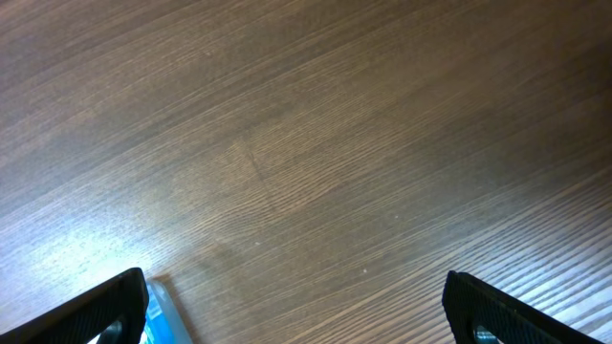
What is the depth value of the spot at pixel (488, 141)?
Answer:
33.7 centimetres.
So how far away from us is the spot at pixel (99, 290) in this picture?
Answer:
7.4 centimetres.
Estimate the distance from the camera to the spot at pixel (24, 254).
Answer:
34.7 centimetres.
Range to the spot at pixel (65, 263)?
Answer:
34.4 centimetres.
Along the viewing direction, how far away is the spot at pixel (320, 122)?
Answer:
34.6 centimetres.
From this vantage point, how far off is the spot at pixel (48, 150)?
Answer:
35.7 centimetres.
Estimate the real-world distance between the spot at pixel (358, 199) and the spot at pixel (48, 150).
Answer:
36.0 centimetres.
